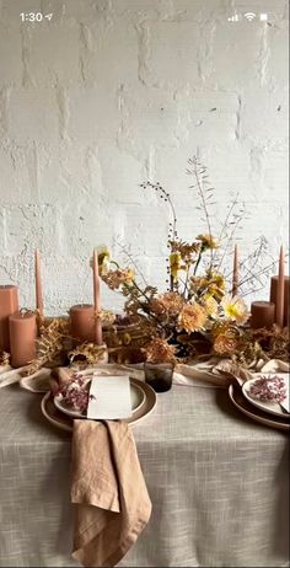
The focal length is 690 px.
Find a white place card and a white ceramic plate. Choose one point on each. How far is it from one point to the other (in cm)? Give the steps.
White place card: pixel (109, 397), depth ≈ 174.1 cm
White ceramic plate: pixel (134, 402), depth ≈ 175.1 cm
Offset across the image ≈ 6.3 cm
Depth offset = 175.1 - 174.1 = 1.0 cm
Total distance = √(offset across the image² + depth offset²) = √(6.3² + 1.0²) = 6.4 cm
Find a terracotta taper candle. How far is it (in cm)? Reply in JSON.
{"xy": [97, 298], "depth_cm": 188.5}
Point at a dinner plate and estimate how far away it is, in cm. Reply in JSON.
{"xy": [69, 421], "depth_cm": 167.9}
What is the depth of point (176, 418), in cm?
171.2
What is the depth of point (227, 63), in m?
2.535
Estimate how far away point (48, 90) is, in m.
2.520
